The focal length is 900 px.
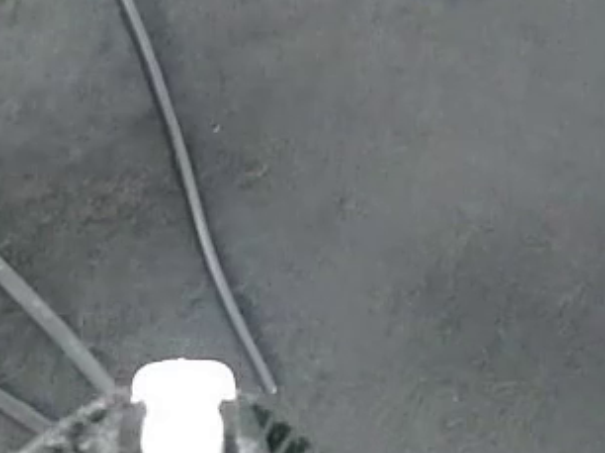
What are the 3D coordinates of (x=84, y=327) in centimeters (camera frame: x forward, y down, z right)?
(21.1, 2.4, -5.2)

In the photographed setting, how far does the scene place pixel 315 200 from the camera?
0.724ft

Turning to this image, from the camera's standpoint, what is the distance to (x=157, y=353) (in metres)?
0.214

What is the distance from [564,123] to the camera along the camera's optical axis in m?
0.232

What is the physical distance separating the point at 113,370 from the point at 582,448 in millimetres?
121

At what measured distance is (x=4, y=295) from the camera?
0.208 meters

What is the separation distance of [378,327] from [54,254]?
81 mm

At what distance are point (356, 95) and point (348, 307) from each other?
51mm

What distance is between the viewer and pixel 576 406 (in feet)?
0.764

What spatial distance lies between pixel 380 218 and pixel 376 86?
3.2 centimetres

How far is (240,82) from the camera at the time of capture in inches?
8.57

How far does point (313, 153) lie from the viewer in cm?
22.1

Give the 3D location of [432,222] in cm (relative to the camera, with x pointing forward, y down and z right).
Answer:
(22.6, -0.1, 3.2)

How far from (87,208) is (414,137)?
0.266ft

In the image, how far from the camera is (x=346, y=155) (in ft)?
0.729

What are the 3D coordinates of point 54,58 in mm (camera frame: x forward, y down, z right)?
(210, -39, -58)

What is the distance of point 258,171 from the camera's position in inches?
8.60

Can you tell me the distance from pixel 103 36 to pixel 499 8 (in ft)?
0.314
